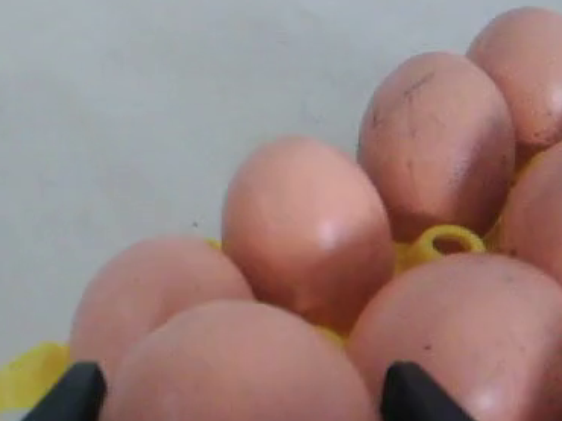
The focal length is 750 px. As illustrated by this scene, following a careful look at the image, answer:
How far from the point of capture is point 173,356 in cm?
9.5

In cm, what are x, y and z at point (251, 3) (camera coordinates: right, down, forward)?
(-1.6, -11.1, 40.3)

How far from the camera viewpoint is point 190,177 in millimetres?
294

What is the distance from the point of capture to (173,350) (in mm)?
96

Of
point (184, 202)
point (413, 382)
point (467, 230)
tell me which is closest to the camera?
point (413, 382)

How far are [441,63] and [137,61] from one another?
193 millimetres

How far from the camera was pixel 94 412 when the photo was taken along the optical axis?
10.2 centimetres

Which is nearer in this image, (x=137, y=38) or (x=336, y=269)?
(x=336, y=269)

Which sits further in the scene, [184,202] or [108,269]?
[184,202]

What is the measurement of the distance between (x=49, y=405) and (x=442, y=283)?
0.084m

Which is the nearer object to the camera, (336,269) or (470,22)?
(336,269)

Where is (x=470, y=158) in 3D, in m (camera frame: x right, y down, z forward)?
(0.050, -0.014, 0.201)

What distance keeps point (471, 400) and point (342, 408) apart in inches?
2.13

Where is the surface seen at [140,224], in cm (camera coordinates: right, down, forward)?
(-5.2, 0.5, 27.4)

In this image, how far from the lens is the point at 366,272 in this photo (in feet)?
0.601

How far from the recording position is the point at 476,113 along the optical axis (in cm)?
20.2

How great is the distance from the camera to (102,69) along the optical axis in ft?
1.174

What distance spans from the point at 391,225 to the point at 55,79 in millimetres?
207

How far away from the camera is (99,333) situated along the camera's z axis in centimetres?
16.0

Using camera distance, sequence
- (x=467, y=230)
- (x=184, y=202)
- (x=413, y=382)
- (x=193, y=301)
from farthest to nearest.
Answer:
(x=184, y=202) > (x=467, y=230) > (x=193, y=301) > (x=413, y=382)

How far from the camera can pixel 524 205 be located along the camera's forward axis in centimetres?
18.5

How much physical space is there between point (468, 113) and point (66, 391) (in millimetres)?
136

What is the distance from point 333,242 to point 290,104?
0.162 metres
